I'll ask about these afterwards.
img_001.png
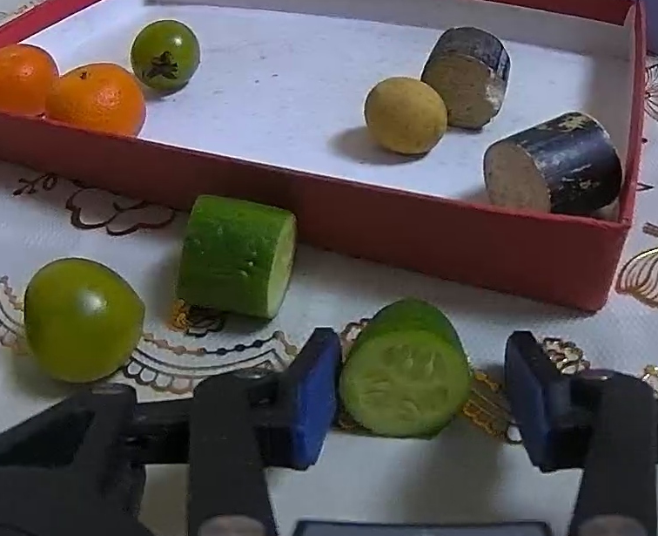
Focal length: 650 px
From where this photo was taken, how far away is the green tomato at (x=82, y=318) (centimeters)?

approximately 16.3 centimetres

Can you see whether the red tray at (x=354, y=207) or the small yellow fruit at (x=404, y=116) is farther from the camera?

the small yellow fruit

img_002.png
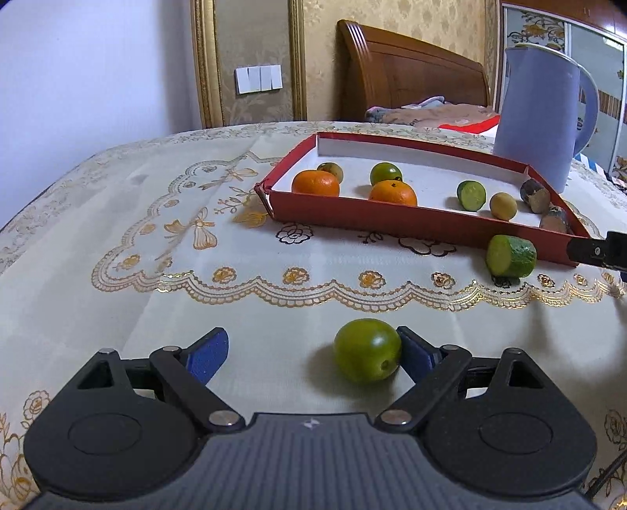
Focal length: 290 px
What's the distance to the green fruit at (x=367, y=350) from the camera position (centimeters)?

approximately 12.5 centimetres

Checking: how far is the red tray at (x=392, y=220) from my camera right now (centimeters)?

approximately 23.1 centimetres

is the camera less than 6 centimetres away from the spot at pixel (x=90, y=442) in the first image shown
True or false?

false

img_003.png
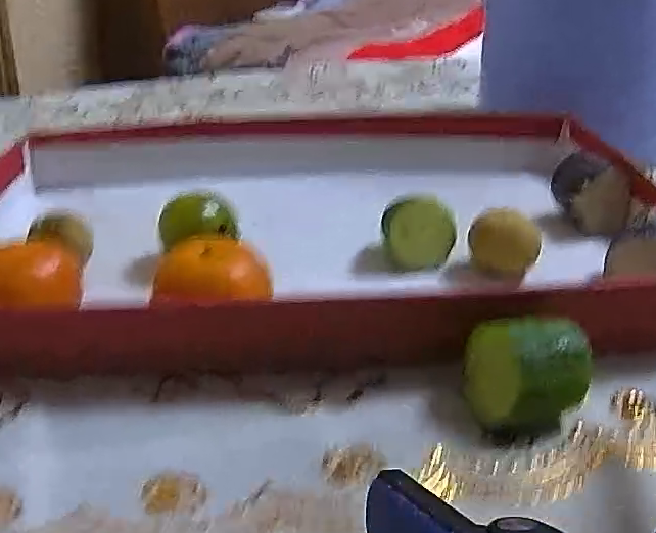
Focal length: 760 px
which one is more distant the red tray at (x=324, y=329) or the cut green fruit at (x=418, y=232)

the cut green fruit

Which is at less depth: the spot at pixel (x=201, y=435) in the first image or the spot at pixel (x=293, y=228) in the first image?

the spot at pixel (x=201, y=435) in the first image

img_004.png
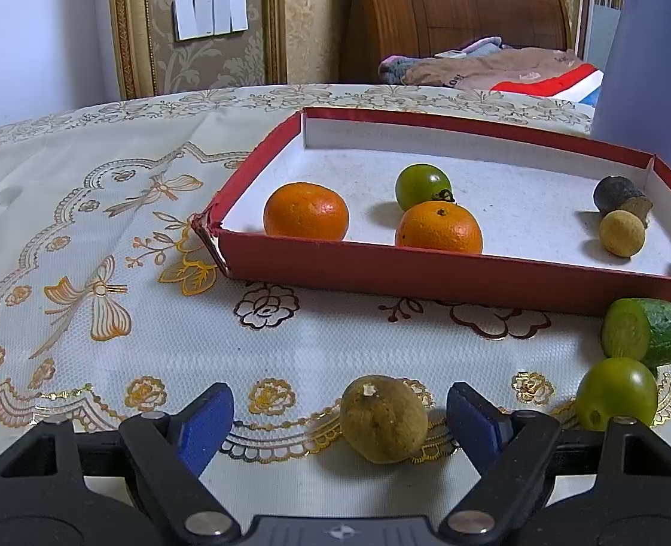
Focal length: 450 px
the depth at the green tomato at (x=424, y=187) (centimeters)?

approximately 25.8 centimetres

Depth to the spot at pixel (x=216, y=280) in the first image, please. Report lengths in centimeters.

approximately 17.7 centimetres

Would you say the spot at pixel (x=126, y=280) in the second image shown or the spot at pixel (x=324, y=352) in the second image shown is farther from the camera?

the spot at pixel (x=126, y=280) in the second image shown

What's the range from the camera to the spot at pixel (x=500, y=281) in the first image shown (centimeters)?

approximately 18.7 centimetres

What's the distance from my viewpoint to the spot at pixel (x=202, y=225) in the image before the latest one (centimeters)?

approximately 31.4 centimetres

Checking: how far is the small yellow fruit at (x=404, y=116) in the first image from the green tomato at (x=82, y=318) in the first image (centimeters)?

approximately 13.4 centimetres

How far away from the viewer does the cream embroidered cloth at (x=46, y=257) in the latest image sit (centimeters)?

approximately 24.3 centimetres

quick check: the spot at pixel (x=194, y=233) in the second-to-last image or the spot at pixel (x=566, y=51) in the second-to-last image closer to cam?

the spot at pixel (x=194, y=233) in the second-to-last image

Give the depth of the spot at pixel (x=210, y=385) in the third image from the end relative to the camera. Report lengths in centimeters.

approximately 13.8 centimetres

